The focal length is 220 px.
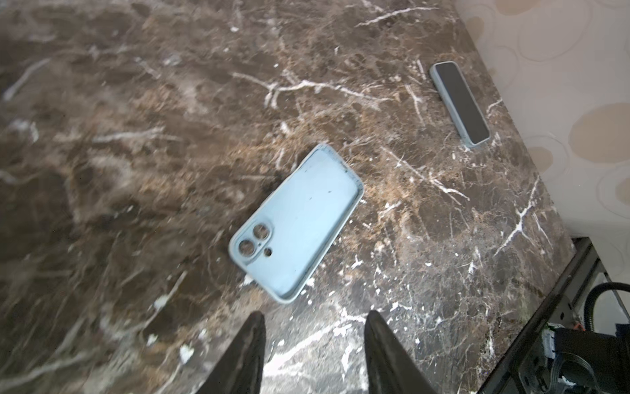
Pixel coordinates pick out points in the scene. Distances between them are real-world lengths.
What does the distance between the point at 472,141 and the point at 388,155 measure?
0.597 feet

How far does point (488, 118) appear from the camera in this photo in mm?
441

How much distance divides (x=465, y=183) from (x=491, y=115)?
0.20 m

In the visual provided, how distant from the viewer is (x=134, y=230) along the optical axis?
16.9cm

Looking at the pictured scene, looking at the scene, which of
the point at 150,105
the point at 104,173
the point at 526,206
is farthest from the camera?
the point at 526,206

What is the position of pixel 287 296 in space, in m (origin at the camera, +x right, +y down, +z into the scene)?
(-0.024, 0.083, 0.200)

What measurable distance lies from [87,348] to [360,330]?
0.21 m

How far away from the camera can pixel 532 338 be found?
1.038ft

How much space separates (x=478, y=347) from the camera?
0.28 m

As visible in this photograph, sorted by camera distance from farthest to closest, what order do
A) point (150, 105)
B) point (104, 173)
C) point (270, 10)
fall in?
point (270, 10), point (150, 105), point (104, 173)

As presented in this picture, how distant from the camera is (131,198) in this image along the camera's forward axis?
173 millimetres

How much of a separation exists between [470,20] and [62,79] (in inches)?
30.23

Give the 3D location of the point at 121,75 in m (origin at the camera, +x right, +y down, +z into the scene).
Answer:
(-0.167, -0.099, 0.193)

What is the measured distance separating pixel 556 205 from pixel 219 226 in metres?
0.71

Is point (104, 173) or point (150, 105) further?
point (150, 105)

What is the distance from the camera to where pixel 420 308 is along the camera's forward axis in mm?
258

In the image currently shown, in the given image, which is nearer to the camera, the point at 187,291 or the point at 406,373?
the point at 406,373

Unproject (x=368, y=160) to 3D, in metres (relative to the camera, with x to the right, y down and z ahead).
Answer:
(0.067, -0.043, 0.284)

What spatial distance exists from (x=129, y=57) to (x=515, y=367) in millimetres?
537

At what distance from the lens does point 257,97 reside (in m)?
0.24

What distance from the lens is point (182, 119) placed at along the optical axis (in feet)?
0.67

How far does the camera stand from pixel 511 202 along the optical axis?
397mm

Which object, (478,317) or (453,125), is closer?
(478,317)
